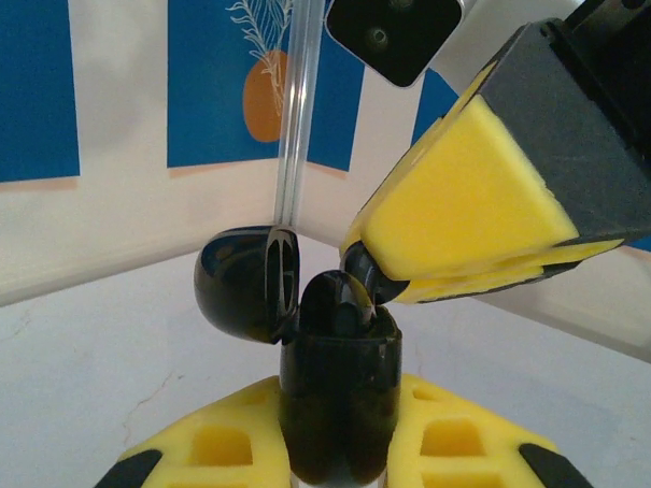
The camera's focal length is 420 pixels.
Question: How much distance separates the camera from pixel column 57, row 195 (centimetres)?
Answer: 50.7 centimetres

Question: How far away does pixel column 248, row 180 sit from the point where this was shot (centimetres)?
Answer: 76.9 centimetres

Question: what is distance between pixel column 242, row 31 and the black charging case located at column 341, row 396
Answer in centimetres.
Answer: 70.9 centimetres

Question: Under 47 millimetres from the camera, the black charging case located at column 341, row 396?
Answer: no

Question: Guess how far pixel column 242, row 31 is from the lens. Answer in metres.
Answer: 0.662 metres

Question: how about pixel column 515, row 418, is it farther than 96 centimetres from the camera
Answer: no

